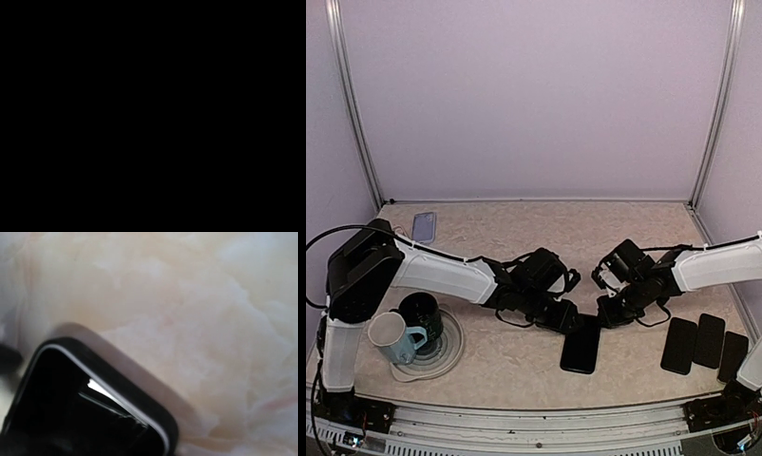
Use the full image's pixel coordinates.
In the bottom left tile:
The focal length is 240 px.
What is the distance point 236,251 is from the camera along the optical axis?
0.275ft

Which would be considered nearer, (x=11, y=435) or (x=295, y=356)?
(x=295, y=356)

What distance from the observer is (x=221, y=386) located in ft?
0.300

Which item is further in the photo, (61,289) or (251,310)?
(61,289)

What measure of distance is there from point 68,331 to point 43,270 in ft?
0.110

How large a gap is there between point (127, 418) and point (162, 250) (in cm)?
6.9

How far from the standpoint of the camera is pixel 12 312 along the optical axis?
11.8 cm

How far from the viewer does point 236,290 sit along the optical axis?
0.086 m

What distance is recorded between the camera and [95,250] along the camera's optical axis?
10.0cm

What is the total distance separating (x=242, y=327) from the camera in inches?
3.42

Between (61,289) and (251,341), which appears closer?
(251,341)

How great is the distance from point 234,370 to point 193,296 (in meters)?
0.033

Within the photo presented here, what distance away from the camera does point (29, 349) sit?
4.60 inches

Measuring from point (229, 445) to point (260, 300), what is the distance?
60mm

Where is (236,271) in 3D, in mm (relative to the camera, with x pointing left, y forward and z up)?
(-34, 85, 28)

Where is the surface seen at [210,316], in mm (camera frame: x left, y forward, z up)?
(-25, 90, 11)

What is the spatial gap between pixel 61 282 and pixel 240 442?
0.353 ft

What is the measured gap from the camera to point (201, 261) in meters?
0.088

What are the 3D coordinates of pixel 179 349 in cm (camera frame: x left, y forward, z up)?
(-1.3, 9.5, -0.2)

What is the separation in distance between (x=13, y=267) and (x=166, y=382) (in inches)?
3.92

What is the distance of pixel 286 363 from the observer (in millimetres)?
83
